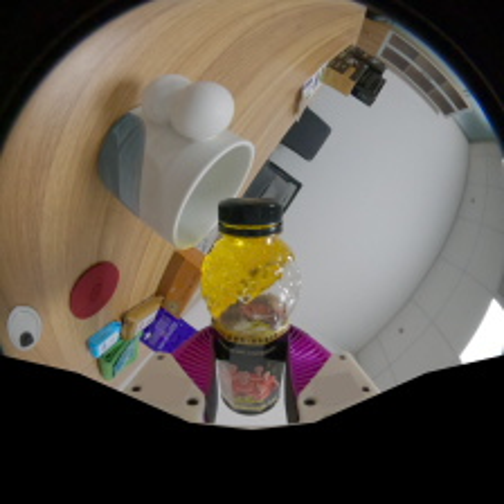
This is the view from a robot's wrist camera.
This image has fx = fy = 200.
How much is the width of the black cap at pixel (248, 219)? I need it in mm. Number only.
18

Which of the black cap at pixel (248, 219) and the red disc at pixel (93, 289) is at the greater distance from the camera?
red disc

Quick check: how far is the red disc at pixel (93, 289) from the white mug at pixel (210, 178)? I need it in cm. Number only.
18.6

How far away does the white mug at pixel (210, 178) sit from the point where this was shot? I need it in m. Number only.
0.164

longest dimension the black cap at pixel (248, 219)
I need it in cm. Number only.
3.2

